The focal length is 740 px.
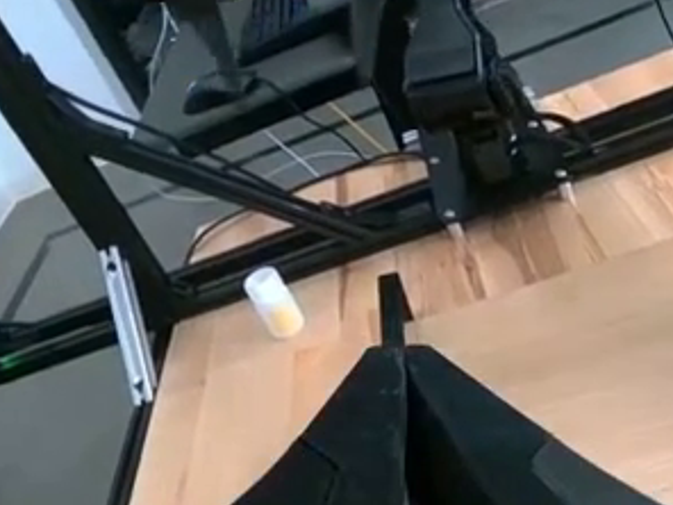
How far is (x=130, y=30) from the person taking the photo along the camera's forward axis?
11.465ft

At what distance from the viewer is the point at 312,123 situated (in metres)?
1.03

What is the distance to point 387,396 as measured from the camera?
8.5cm

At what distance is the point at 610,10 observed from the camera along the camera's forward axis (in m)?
2.85

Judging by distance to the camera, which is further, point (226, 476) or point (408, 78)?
point (408, 78)

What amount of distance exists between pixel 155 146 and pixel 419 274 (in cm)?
29.2

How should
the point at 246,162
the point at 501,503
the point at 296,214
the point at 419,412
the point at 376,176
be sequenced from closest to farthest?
the point at 501,503 < the point at 419,412 < the point at 296,214 < the point at 376,176 < the point at 246,162

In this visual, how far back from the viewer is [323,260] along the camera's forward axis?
28.51 inches

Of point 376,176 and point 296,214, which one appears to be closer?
point 296,214

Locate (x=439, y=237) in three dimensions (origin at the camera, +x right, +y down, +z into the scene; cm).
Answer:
(9.7, -1.4, 69.1)

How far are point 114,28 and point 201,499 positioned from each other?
328.5cm

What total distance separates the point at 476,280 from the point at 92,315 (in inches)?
16.82

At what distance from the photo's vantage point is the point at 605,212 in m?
0.63

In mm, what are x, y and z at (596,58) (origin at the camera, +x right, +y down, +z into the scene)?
(924, -690, 2600)

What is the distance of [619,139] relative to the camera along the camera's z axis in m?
0.68

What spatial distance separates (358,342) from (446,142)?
0.26 metres

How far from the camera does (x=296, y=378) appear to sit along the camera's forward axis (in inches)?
24.24

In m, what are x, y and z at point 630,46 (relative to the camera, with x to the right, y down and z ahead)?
(1.030, -0.720, 2.559)

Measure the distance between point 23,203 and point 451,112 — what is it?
139.08 inches

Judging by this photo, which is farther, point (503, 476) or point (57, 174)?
point (57, 174)

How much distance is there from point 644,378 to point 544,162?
398mm

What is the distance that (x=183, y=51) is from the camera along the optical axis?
1338 mm

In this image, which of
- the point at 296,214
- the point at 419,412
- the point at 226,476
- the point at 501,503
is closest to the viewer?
the point at 501,503
